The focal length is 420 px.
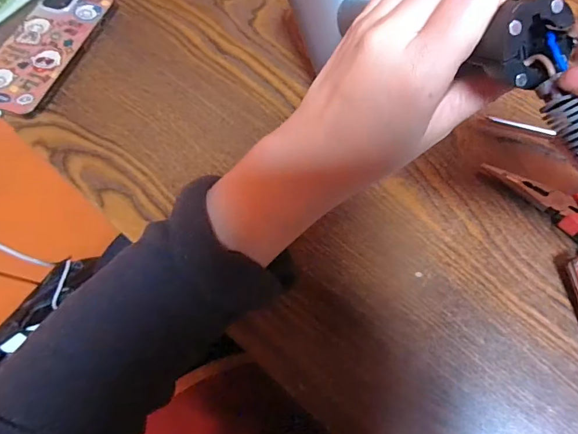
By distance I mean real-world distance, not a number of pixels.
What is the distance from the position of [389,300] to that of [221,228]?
14.6cm

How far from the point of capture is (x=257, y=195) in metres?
0.204

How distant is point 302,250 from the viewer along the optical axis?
310 mm

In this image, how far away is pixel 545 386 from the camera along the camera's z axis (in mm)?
258

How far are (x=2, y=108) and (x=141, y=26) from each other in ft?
0.439

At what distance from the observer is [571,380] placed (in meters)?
0.254

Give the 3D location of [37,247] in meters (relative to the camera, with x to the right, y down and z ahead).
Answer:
(-0.362, 0.039, 0.708)

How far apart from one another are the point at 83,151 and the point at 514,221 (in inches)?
13.67

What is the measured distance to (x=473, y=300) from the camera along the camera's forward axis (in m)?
0.282

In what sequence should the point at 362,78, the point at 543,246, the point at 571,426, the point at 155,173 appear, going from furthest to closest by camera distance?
the point at 155,173 > the point at 543,246 > the point at 571,426 > the point at 362,78

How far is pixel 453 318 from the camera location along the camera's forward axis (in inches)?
11.08

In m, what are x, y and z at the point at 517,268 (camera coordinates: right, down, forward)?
(0.164, 0.037, 0.283)

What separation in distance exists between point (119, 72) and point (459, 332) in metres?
0.357

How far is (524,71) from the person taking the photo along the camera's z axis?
5.15 inches

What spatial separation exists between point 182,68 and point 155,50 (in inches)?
1.30

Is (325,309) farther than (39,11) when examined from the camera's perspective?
No

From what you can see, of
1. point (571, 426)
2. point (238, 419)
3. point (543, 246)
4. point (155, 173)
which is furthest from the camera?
point (238, 419)

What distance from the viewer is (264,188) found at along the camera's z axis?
204 mm

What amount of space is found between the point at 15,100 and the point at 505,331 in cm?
42.7

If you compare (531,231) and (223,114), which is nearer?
(531,231)

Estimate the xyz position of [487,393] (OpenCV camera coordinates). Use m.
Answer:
(0.127, 0.111, 0.263)

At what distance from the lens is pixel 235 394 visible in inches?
16.47

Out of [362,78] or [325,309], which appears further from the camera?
[325,309]
